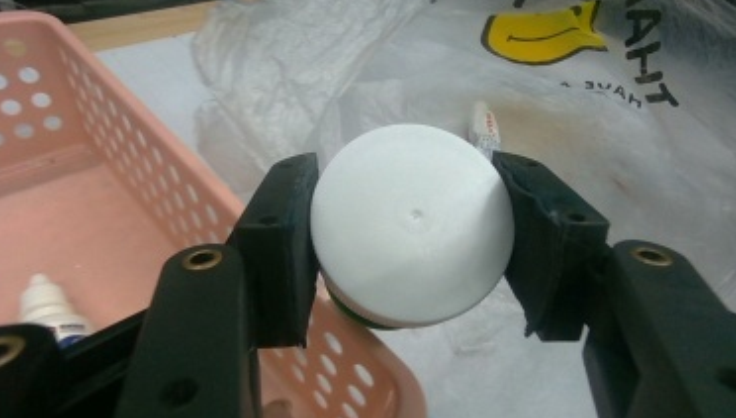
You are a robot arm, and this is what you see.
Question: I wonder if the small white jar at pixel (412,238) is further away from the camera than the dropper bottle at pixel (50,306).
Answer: no

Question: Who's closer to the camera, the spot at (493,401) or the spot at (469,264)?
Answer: the spot at (469,264)

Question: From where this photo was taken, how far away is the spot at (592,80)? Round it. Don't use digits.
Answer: forty-one centimetres

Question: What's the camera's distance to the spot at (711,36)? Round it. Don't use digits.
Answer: twenty-four centimetres

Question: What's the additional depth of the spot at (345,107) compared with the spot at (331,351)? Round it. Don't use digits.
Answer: twenty centimetres

